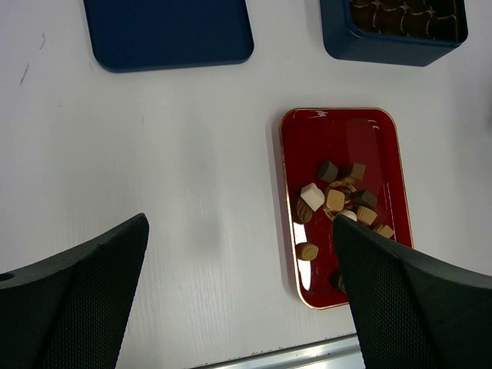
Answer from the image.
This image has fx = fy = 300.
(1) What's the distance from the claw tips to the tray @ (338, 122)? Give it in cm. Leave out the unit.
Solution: 29.7
